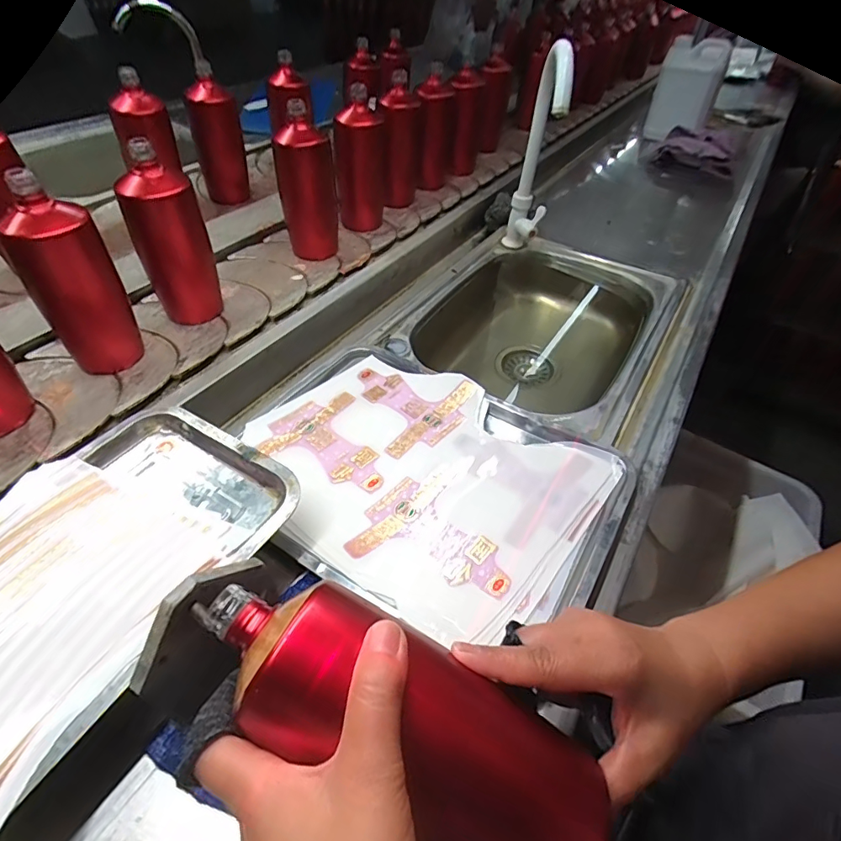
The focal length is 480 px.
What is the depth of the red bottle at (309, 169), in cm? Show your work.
Opposite edges: (296, 97), (314, 261)
Physical size ≈ 24.9 cm
Apparent size = √((314 - 296)² + (261 - 97)²) = 165 px
Distance = focal length · physical size / apparent size = 480 · 24.9 / 165 = 72.4 cm
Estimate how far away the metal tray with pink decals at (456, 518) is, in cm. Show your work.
Opposite edges: (245, 425), (549, 591)
Physical size ≈ 35.5 cm
Apparent size = √((549 - 245)² + (591 - 425)²) = 346 px
Distance = focal length · physical size / apparent size = 480 · 35.5 / 346 = 49.2 cm
